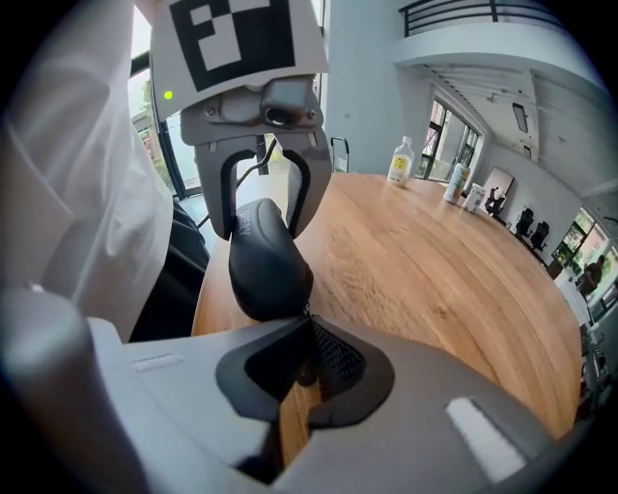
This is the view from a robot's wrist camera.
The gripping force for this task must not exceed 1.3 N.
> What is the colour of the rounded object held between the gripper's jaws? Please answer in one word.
Black
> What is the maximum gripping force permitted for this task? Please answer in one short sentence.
The maximum permitted gripping force is 1.3 N.
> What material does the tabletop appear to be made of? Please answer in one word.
Wood
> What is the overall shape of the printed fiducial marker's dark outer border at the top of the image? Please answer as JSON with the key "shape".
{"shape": "square"}
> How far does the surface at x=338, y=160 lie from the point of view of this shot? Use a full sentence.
The camera is separated from the surface at x=338, y=160 by 217.4 centimetres.
